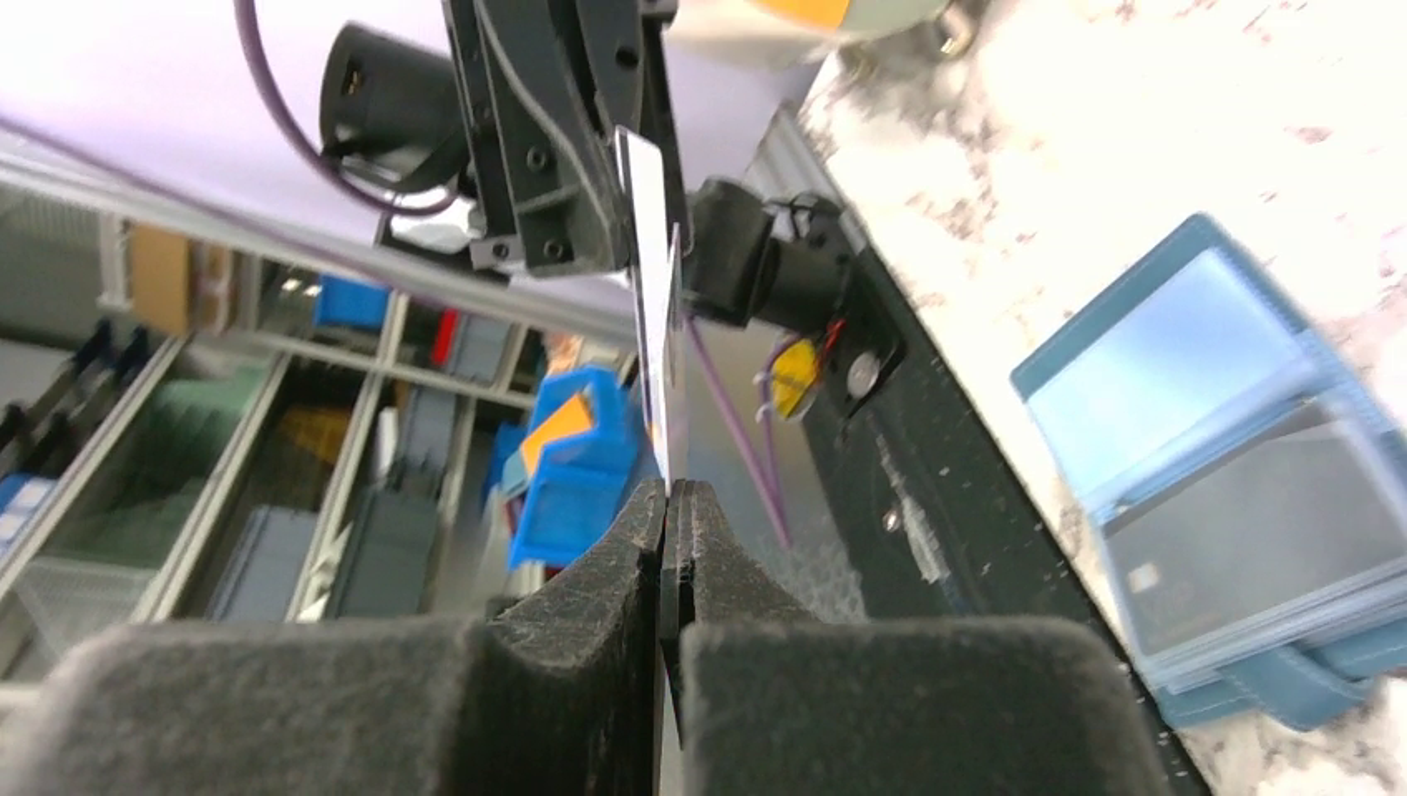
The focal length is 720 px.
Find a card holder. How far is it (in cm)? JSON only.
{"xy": [1223, 440], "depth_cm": 24.5}
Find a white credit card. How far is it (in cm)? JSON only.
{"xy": [637, 153], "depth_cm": 19.6}
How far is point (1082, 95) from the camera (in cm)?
35.4
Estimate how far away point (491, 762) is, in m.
0.038
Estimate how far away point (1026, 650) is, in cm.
3.3
